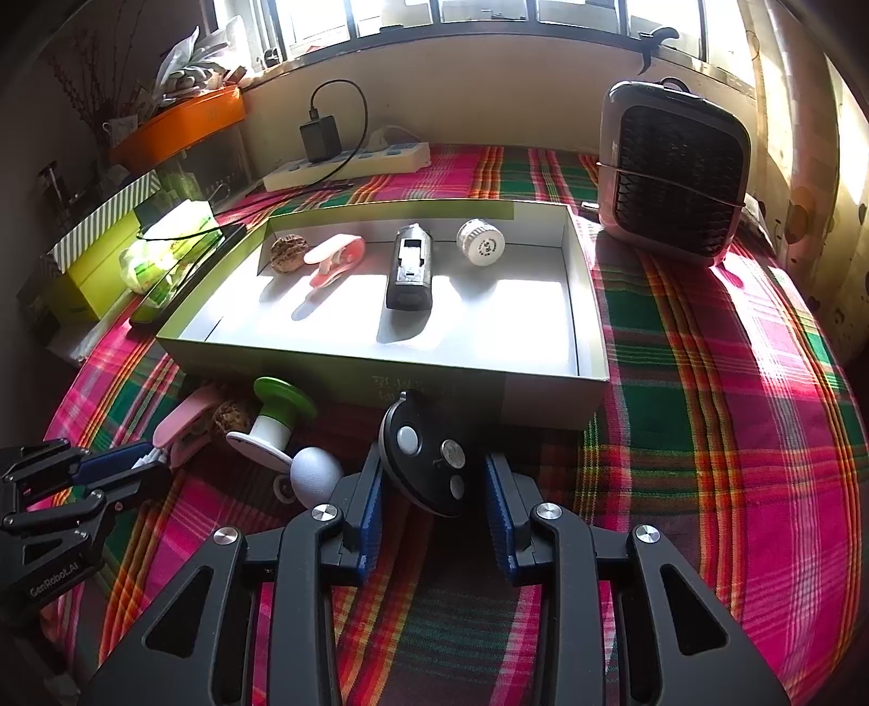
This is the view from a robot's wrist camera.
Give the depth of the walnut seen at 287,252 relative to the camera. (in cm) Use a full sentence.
In camera coordinates, the walnut seen at 287,252 has a depth of 21.9 cm.
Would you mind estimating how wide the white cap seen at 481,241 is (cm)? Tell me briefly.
The white cap seen at 481,241 measures 3.1 cm across.
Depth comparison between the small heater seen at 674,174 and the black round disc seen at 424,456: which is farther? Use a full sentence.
Depth comparison of the small heater seen at 674,174 and the black round disc seen at 424,456: the farther is the small heater.
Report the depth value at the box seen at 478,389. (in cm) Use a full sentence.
In this image, the depth of the box seen at 478,389 is roughly 12.1 cm.
